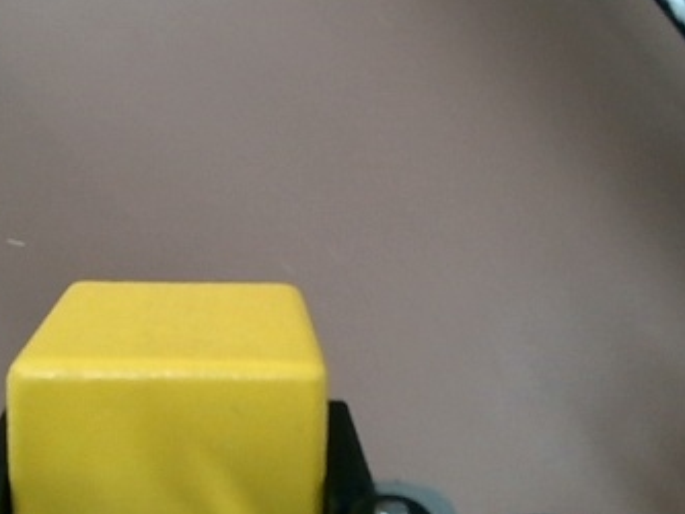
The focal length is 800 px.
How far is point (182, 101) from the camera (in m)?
0.554
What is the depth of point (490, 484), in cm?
58.8
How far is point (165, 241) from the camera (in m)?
0.560
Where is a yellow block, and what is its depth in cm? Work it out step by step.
Pixel: (171, 401)
Edges: (11, 463), (323, 463)
Size in pixels = 323 - 11 = 312 px
True size ≈ 5.1 cm
Distance = focal length * true size / size in pixels = 800 * 5.1 / 312 = 13.1 cm
